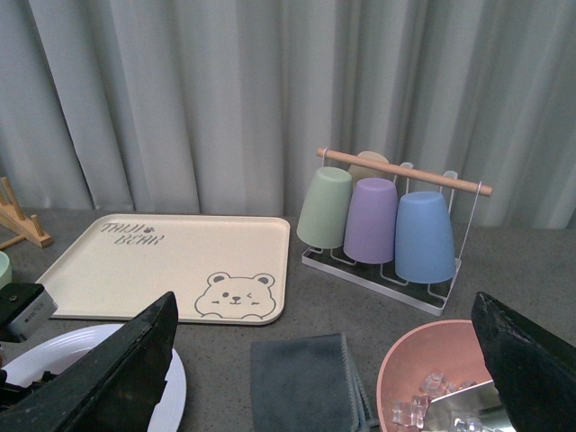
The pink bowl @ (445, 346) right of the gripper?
yes
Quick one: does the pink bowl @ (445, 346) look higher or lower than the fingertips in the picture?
lower
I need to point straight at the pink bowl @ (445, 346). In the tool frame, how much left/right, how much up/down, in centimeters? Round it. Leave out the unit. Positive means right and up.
15, -23
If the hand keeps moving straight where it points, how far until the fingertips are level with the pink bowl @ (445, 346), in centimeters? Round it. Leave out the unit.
18
